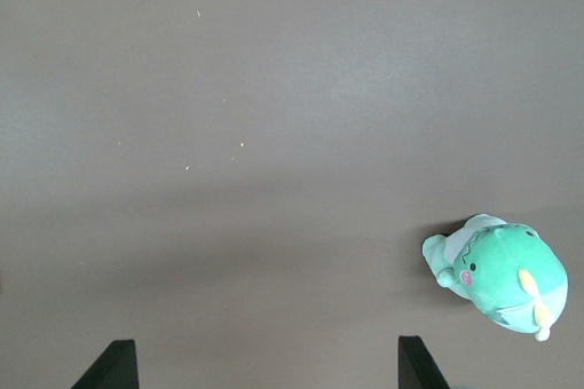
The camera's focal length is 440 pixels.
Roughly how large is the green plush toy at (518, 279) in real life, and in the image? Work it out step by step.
True span: about 15.0 cm
Endpoints: (452, 233), (562, 309)
Apparent span = sqrt((562 - 452)^2 + (309 - 233)^2) = 134 px
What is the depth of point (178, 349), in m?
0.640
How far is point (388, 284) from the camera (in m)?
0.620
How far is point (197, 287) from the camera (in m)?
0.626
